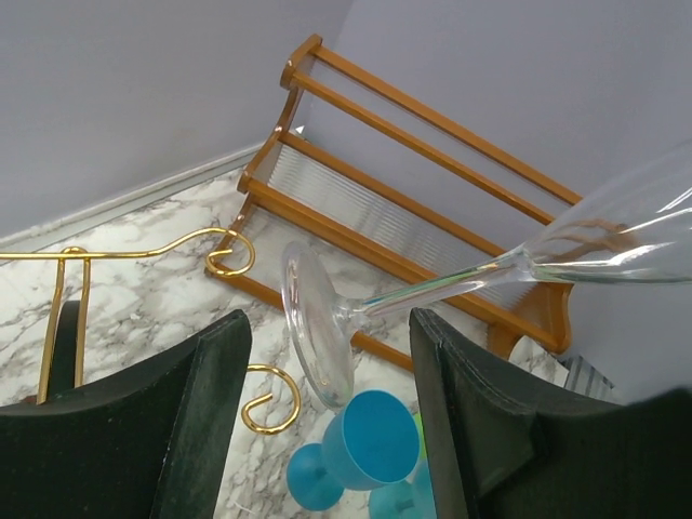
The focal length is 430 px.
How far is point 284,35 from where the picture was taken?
0.68 metres

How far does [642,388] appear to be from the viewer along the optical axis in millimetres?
793

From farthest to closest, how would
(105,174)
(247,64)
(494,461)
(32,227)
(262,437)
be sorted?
(247,64), (105,174), (32,227), (262,437), (494,461)

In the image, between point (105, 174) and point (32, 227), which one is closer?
point (32, 227)

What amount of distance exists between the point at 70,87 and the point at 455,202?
0.64m

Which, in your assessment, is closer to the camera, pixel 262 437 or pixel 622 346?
pixel 262 437

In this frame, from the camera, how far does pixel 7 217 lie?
1.686 feet

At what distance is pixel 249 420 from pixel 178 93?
1.481 feet

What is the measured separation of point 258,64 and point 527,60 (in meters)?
0.43

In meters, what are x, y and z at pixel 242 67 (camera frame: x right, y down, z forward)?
(-0.167, -0.308, 0.657)

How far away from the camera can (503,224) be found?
0.79m

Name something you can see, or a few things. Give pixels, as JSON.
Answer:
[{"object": "bowl", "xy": [638, 227]}]

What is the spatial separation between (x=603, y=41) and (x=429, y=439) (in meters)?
0.69

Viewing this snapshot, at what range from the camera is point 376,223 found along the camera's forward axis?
822mm

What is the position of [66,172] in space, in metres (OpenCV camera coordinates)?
(-0.362, -0.119, 0.536)

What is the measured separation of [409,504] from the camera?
0.52 metres

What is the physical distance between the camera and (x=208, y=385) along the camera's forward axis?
0.327ft

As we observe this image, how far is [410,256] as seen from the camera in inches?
31.17
